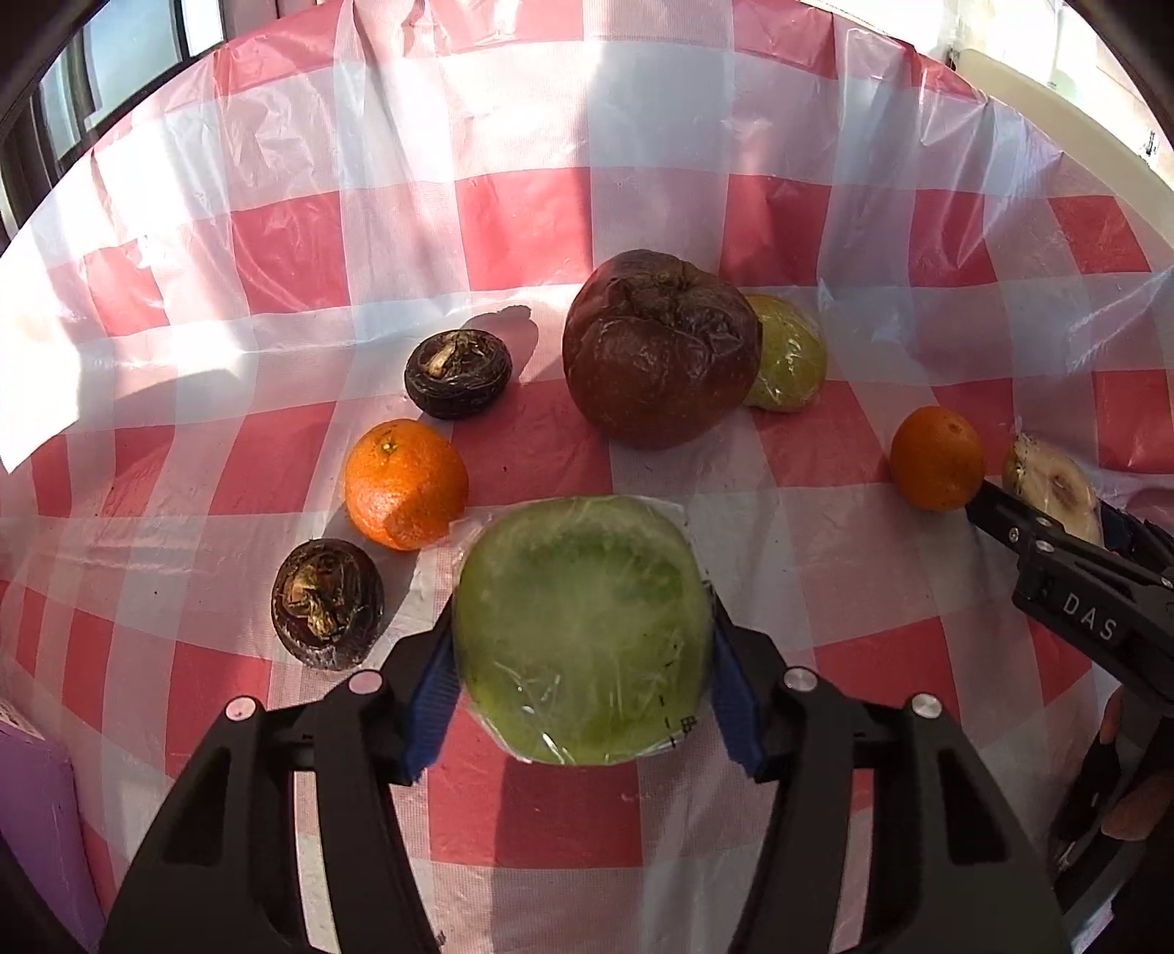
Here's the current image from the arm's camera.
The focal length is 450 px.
**If this image were mirrored top-to-bottom, would the orange at (405, 481) then be to the left or right of the large wrinkled brown fruit at (662, 343)?
A. right
B. left**
B. left

**Drawing a vertical divider line midway between the large wrinkled brown fruit at (662, 343) and the orange at (405, 481), which side of it is the orange at (405, 481) on, left or right?
A. left
B. right**
A. left

